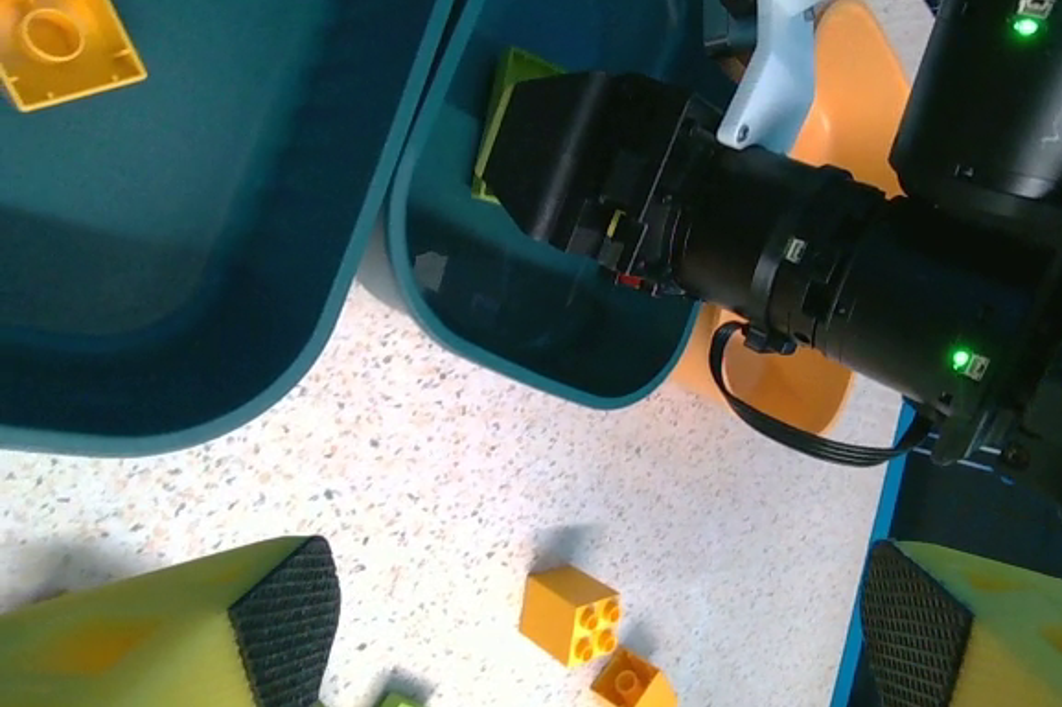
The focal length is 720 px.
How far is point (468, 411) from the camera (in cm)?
32.9
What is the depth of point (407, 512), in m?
0.313
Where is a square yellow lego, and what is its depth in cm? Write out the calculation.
Position in the image: (571, 615)
Endpoints: (525, 590), (616, 643)
Apparent size = √((616 - 525)² + (643 - 590)²) = 105 px
True size ≈ 5.3 cm
Depth = focal length · true size / apparent size = 720 · 5.3 / 105 = 36.3 cm
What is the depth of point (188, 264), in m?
0.234
